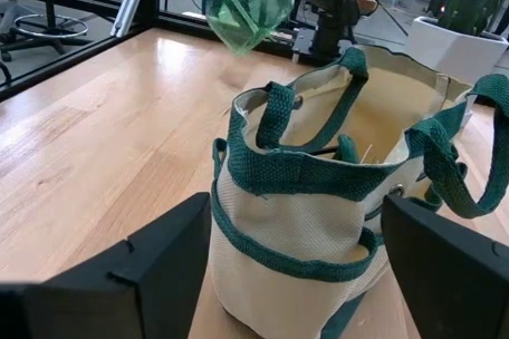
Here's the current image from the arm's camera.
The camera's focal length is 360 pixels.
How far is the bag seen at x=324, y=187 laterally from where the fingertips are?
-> Right by 0.9 cm.
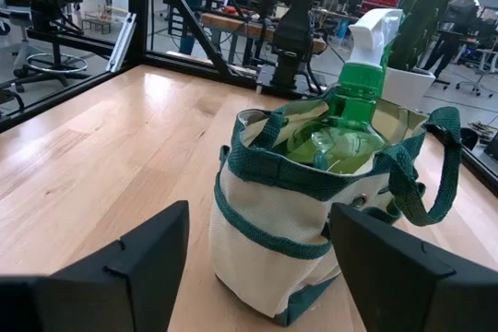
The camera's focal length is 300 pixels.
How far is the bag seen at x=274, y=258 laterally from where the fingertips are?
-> Right by 1.3 cm.
